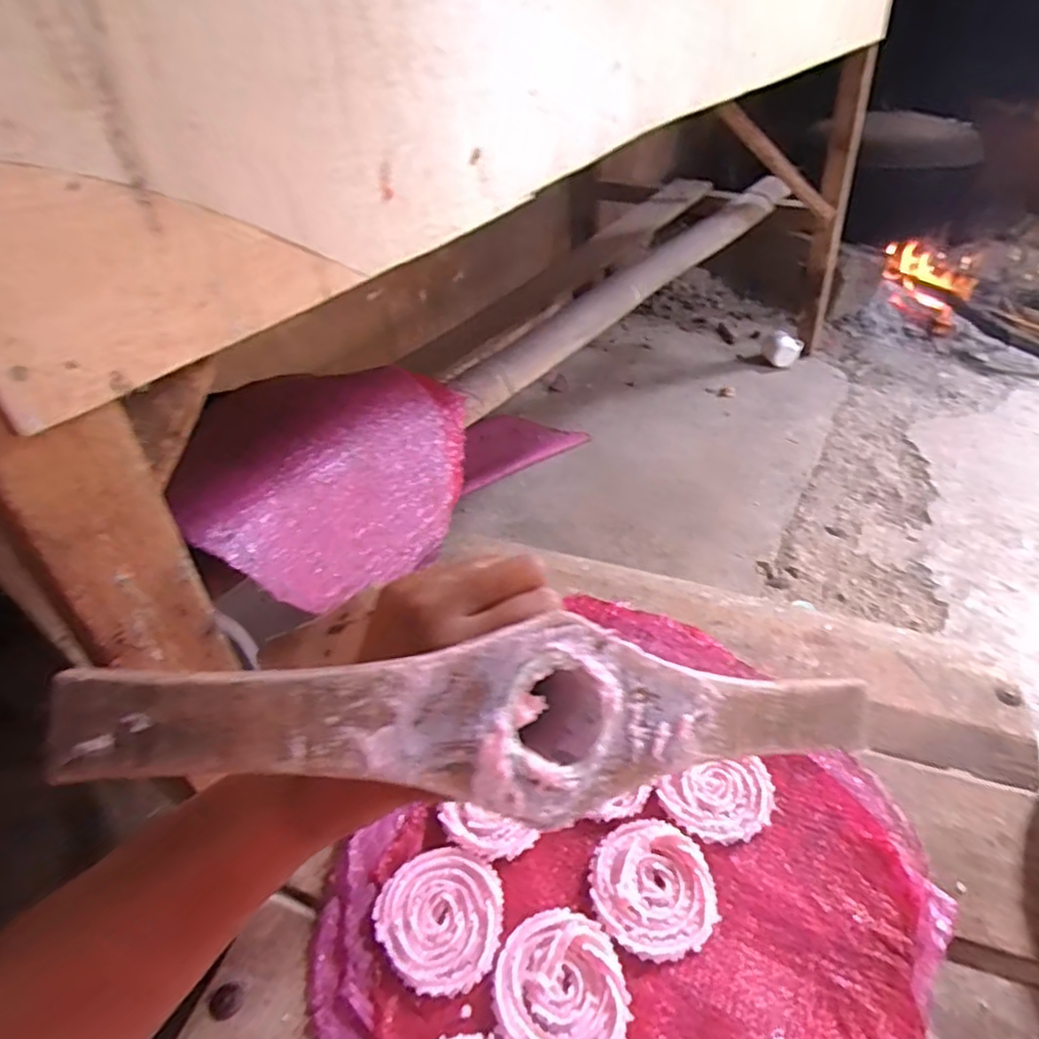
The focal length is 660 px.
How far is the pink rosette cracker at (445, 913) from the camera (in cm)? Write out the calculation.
Edges: (439, 848), (439, 997)
True size ≈ 9.2 cm
Size in pixels = 997 − 848 = 149 px
Distance from the camera = focal length × true size ÷ size in pixels = 660 × 9.2 ÷ 149 = 40.8 cm
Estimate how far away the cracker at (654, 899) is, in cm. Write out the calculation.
Edges: (655, 819), (656, 963)
True size ≈ 9.2 cm
Size in pixels = √((656 − 655)² + (963 − 819)²) = 144 px
Distance from the camera = focal length × true size ÷ size in pixels = 660 × 9.2 ÷ 144 = 42.2 cm
